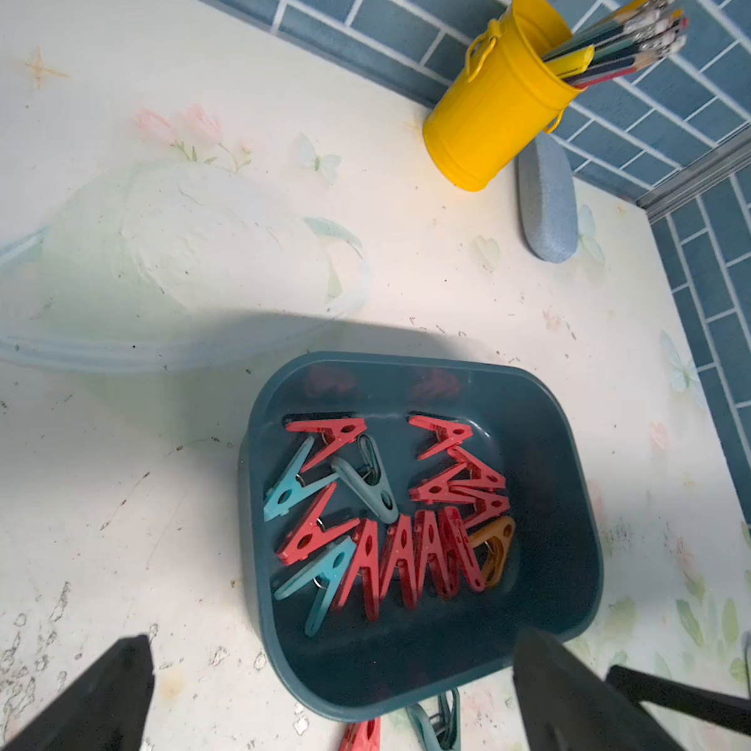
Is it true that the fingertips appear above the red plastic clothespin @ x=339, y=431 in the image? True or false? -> False.
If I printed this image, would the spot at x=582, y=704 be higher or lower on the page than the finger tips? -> The spot at x=582, y=704 is lower in the image.
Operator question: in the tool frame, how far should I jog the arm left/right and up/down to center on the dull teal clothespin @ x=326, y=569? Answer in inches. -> To center the dull teal clothespin @ x=326, y=569 on the tool axis, the gripper moves 0.1 inches left and 4.3 inches down.
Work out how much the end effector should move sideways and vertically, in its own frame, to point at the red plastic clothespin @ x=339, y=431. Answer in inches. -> Move the gripper 0.2 inches right and 2.2 inches down.
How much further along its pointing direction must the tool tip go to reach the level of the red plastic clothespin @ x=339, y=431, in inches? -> Around 6.9 inches forward.
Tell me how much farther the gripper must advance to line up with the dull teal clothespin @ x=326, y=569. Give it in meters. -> 0.117 meters.
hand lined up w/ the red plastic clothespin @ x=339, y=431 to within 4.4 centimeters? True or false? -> False.
